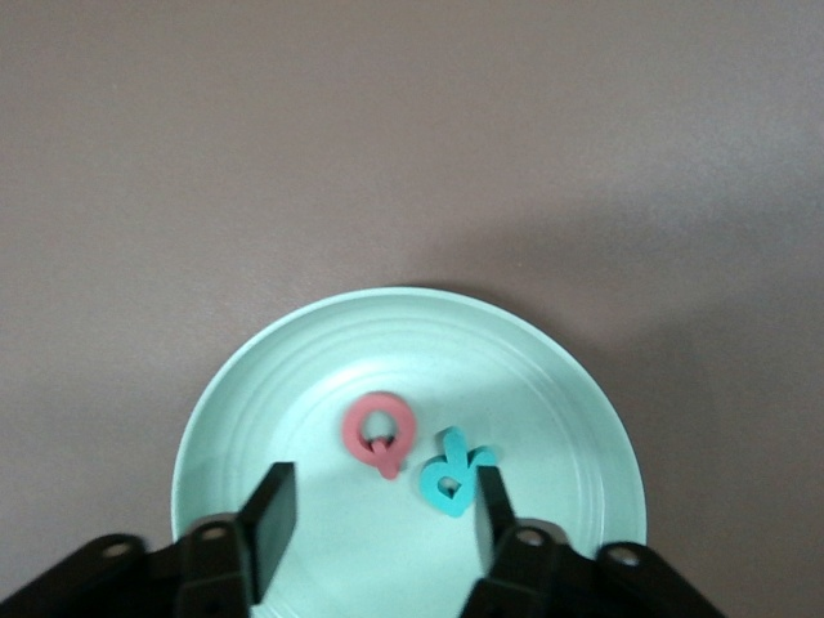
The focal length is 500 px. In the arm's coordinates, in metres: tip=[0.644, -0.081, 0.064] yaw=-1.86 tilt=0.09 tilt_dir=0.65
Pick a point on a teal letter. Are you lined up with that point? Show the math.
Teal letter: pixel (452, 477)
Where the gripper would land: (403, 448)
Gap right in the image ~ 0.021 m
Gap up in the image ~ -0.012 m
Image right, in the arm's axes = (cos(yaw), sin(yaw)) = (cos(-1.86), sin(-1.86)) = (-0.285, -0.958)
Image up, in the arm's axes = (-sin(yaw), cos(yaw)) = (0.958, -0.285)
Move = gap right * image right + gap up * image up = 0.021 * (-0.285, -0.958) + (-0.012) * (0.958, -0.285) = (-0.017, -0.017) m
Goal = tip + move = (0.644, -0.081) + (-0.017, -0.017) = (0.627, -0.098) m
Distance to move = sqrt((-0.017)**2 + (-0.017)**2) = 0.024 m
Lined up (within 0.02 m)? 0.024 >= 0.02, so no
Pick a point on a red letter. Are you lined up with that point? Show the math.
Red letter: pixel (381, 433)
Where the gripper would land: (403, 448)
Gap right in the image ~ -0.010 m
Gap up in the image ~ 0.005 m
Image right, in the arm's axes = (cos(yaw), sin(yaw)) = (cos(-1.86), sin(-1.86)) = (-0.285, -0.958)
Image up, in the arm's axes = (-sin(yaw), cos(yaw)) = (0.958, -0.285)
Move = gap right * image right + gap up * image up = -0.010 * (-0.285, -0.958) + 0.005 * (0.958, -0.285) = (0.008, 0.008) m
Goal = tip + move = (0.644, -0.081) + (0.008, 0.008) = (0.652, -0.073) m
Distance to move = sqrt(0.008**2 + 0.008**2) = 0.011 m
Lined up (within 0.02 m)? 0.011 < 0.02, so yes
